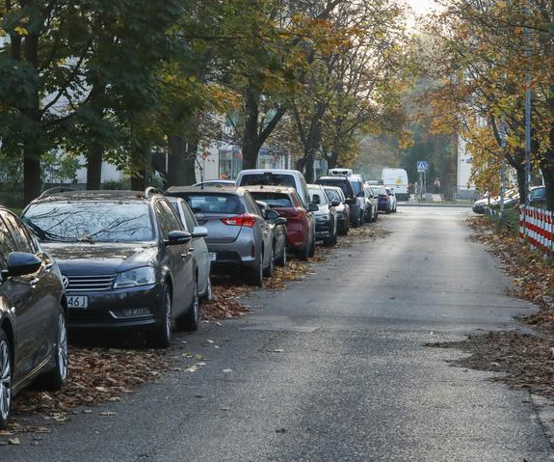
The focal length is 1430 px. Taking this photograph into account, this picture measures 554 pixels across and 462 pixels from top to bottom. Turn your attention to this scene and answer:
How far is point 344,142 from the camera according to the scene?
228 feet

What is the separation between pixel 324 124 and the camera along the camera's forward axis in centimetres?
6675

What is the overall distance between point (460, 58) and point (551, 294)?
71.5 ft

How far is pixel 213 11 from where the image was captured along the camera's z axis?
88.9 feet

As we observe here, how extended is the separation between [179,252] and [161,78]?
9195 mm

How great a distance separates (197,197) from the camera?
23.9 metres

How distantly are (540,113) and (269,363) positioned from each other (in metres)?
30.4

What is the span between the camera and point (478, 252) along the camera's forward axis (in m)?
39.3

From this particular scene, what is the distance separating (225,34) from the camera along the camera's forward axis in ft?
88.6

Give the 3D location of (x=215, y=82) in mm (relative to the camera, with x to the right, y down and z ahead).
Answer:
(-1542, -3709, 35793)

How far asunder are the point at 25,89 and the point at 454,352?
28.9 feet

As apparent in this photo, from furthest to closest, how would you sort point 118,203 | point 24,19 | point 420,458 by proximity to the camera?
point 24,19 > point 118,203 > point 420,458

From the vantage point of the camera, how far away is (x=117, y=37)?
22139mm

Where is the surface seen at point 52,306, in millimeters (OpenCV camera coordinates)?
(-1784, 597, 11318)

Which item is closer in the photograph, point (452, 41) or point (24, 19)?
point (24, 19)

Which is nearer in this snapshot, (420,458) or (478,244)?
(420,458)

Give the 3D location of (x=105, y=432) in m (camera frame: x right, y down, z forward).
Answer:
(-1.17, 1.38, 9.75)

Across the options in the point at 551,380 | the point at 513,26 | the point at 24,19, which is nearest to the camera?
the point at 551,380

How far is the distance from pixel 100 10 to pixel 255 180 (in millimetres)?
13089

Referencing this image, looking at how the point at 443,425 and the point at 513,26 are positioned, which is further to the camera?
the point at 513,26

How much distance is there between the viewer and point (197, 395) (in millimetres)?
11650

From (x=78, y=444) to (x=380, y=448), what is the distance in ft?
6.40

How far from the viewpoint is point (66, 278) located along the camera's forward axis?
1430 cm
